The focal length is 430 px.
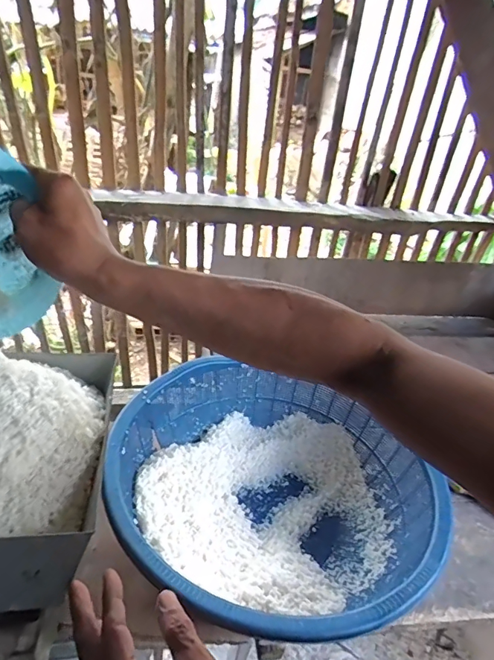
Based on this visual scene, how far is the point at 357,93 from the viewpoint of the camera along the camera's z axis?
3.880 feet

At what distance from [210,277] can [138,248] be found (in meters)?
0.874

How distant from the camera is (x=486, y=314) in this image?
1.291 metres

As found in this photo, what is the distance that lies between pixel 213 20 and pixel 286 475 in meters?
1.269

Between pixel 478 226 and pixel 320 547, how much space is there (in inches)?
40.04

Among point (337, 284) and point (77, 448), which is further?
point (337, 284)

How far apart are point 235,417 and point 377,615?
1.267 ft

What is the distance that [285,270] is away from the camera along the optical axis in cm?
112.9

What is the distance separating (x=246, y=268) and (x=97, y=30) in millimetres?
586

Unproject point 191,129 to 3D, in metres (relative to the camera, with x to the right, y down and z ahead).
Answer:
(-0.129, -0.467, 1.007)

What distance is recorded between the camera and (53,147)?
978 mm

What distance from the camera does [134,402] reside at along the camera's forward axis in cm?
60.0

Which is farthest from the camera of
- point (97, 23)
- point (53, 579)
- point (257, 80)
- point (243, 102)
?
point (257, 80)

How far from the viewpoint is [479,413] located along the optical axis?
0.275 m

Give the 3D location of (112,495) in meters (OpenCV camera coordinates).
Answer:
(-0.146, 0.179, 0.471)

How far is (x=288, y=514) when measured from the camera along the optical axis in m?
0.641

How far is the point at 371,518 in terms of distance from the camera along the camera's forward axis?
0.621 m

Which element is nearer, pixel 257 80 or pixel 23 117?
pixel 23 117

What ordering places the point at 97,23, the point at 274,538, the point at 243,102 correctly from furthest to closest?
the point at 243,102, the point at 97,23, the point at 274,538

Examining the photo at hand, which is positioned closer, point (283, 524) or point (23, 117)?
point (283, 524)

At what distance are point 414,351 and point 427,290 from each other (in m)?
0.974

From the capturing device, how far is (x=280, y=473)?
27.78 inches

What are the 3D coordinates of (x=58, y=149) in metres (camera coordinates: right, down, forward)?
(-0.429, -0.411, 0.985)
